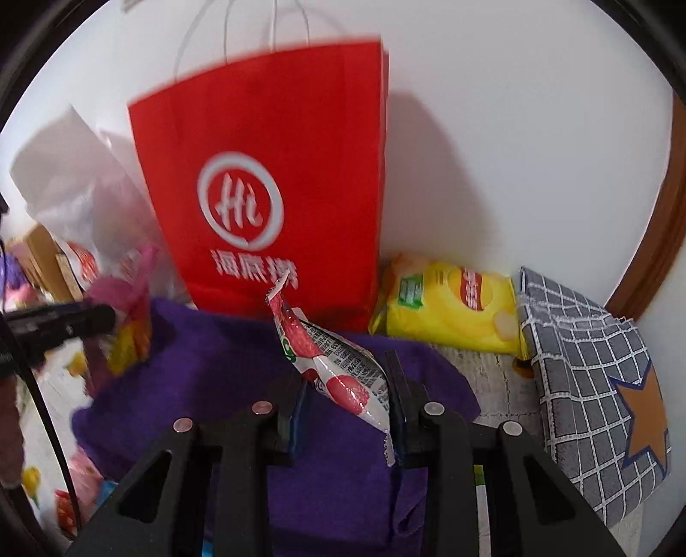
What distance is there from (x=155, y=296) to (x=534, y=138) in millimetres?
489

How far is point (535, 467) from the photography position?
0.155 feet

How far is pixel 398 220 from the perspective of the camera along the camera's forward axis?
0.30 m

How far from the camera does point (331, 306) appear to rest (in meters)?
0.24

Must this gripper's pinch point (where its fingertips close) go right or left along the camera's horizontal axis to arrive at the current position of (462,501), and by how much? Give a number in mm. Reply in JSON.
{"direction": "right", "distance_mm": 25}

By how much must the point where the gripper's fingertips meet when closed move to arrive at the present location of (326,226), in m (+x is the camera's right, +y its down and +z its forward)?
(-0.017, -0.084, 0.059)

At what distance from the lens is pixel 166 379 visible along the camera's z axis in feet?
0.75

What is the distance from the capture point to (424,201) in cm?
28.3

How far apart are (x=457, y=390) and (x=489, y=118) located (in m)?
0.27

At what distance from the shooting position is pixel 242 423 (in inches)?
2.73

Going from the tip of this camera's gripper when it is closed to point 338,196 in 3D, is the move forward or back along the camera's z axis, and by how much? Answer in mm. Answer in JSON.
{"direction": "forward", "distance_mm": 41}

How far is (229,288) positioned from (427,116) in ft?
0.90

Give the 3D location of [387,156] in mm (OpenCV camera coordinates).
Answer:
(42, -145, 255)

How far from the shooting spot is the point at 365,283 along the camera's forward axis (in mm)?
220

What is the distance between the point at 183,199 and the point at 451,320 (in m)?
0.29

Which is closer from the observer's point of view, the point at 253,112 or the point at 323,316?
the point at 253,112

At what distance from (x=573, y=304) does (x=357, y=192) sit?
36.0 centimetres

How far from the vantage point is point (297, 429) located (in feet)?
0.25

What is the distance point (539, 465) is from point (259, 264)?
0.775ft

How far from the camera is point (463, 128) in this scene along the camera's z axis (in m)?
0.22

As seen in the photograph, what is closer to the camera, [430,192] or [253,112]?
[253,112]

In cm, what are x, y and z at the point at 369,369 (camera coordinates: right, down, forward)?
(0.8, 2.9, 9.5)

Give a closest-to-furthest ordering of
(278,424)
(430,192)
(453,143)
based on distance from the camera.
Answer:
(278,424) → (453,143) → (430,192)

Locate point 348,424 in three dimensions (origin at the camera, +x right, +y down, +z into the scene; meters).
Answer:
(0.000, 0.113, 0.206)

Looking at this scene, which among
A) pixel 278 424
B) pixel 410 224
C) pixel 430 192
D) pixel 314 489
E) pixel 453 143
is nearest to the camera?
pixel 278 424

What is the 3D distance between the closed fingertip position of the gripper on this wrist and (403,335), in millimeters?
143
